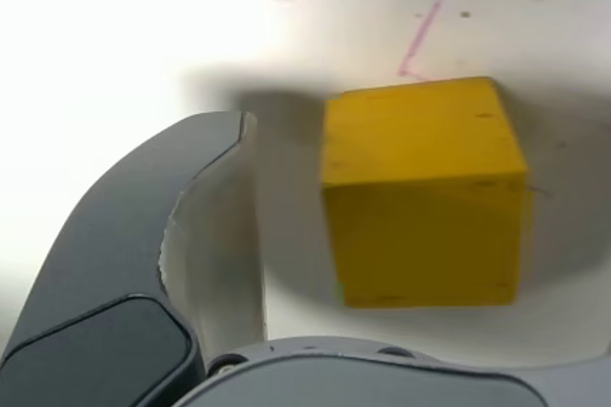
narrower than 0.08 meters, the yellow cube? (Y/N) Y.
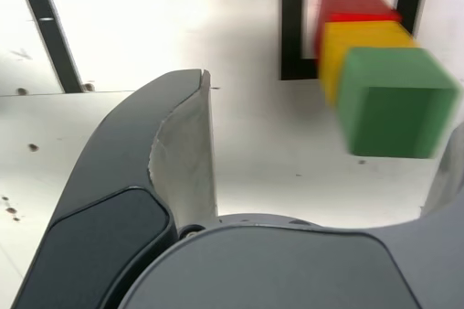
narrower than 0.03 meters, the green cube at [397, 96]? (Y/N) N.
